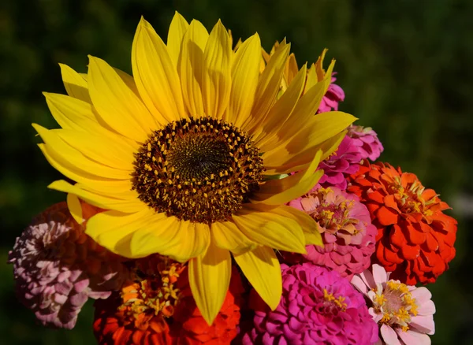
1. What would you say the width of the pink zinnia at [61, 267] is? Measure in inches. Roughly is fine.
2 inches
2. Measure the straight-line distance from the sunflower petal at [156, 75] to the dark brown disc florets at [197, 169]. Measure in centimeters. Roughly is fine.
5 centimeters
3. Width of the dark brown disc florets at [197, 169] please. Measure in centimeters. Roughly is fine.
7 centimeters
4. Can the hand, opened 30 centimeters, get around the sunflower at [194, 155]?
yes
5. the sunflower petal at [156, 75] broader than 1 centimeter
yes
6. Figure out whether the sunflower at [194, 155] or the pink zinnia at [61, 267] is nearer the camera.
the pink zinnia
